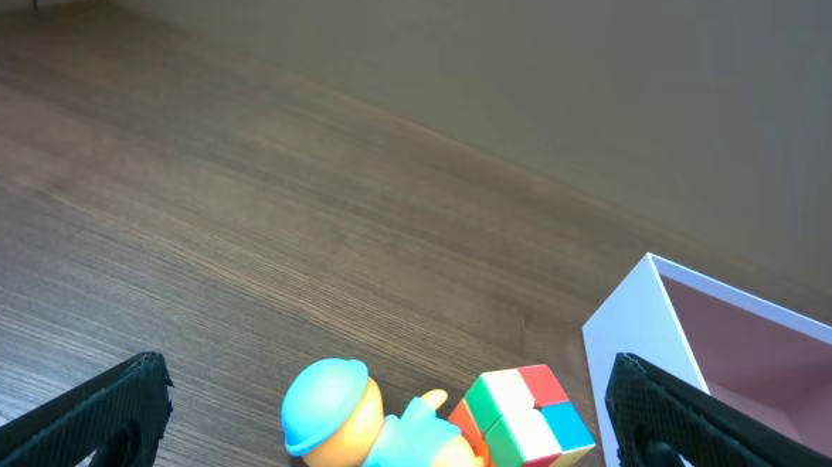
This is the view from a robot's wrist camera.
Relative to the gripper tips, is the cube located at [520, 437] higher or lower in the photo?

lower

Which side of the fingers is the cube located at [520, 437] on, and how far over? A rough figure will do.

right 0.07 m

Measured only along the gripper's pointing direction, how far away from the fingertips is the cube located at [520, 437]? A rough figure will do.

0.09 m

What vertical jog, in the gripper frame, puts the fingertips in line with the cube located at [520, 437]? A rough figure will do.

down 0.13 m

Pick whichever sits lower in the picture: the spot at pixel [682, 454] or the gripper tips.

the spot at pixel [682, 454]

